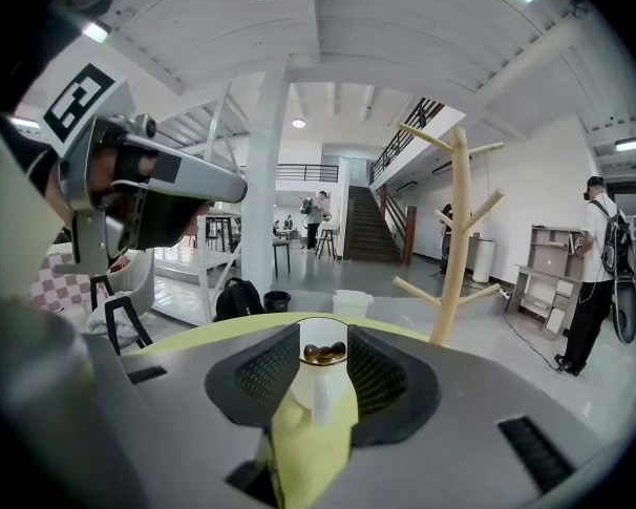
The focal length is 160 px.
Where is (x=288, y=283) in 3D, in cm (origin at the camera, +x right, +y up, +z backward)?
(-35.7, -35.0, -186.2)

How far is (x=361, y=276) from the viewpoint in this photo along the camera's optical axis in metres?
2.361

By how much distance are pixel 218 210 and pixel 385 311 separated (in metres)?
1.826

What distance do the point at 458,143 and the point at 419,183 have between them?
566.2 centimetres

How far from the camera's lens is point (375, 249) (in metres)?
3.676

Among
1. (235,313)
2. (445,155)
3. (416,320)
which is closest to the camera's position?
(235,313)

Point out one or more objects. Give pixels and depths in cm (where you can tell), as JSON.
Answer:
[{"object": "wooden mug tree", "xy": [454, 251], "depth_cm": 14.7}, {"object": "cup", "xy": [322, 369]}]

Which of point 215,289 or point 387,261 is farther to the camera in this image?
point 387,261

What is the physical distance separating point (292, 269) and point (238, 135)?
190.0 centimetres

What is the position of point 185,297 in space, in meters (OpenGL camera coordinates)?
(-1.454, -0.471, -1.435)

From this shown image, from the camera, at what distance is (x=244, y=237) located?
1.358 m

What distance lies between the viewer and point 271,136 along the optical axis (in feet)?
4.016

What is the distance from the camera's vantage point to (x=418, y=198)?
452.3 centimetres

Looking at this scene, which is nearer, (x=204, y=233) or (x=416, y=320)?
(x=204, y=233)

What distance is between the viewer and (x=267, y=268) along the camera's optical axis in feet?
5.189

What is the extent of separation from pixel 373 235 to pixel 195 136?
155.89 inches

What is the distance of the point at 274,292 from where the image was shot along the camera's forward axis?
1638mm

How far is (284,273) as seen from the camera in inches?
87.76
